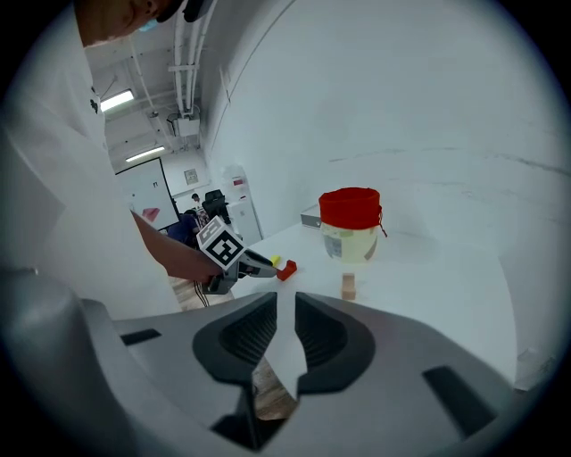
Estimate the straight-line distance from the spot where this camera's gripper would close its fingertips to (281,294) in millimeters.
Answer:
256

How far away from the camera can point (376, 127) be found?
37.4cm

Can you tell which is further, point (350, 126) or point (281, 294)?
point (350, 126)

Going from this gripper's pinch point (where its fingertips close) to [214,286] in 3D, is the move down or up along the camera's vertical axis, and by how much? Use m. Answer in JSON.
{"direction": "down", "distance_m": 0.078}

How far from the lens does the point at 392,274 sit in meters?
0.293

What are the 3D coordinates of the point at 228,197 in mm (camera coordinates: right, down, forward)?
(-739, -388, 1633)

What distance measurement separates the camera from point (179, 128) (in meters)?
2.211

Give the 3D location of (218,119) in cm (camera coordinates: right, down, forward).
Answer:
(-110.8, -176.6, 169.9)

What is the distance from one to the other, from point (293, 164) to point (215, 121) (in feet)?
7.227

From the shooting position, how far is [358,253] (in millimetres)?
359

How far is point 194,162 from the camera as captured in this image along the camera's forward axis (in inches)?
156.12

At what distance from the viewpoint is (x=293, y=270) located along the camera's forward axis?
1.303 feet

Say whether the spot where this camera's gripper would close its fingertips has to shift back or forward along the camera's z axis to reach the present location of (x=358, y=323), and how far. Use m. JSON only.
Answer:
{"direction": "back", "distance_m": 0.050}

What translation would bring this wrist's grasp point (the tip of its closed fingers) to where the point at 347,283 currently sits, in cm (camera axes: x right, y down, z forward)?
(15.4, 8.0, 18.9)

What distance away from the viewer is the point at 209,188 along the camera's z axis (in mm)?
4458

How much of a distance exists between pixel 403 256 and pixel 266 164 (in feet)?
3.638

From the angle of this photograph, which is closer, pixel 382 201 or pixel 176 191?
pixel 382 201

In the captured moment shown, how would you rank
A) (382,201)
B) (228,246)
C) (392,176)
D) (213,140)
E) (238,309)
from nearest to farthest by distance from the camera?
(238,309), (228,246), (392,176), (382,201), (213,140)

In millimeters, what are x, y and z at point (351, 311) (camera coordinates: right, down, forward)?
(38, 50, 68)

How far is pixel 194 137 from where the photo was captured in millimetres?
3286

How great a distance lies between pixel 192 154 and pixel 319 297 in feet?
18.673

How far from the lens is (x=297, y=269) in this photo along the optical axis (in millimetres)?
413

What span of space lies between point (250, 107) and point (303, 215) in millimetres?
1107

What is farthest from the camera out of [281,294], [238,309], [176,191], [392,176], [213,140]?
[176,191]

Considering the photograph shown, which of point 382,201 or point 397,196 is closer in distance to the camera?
point 397,196

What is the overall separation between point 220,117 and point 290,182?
1821mm

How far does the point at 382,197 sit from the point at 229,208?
5.203 ft
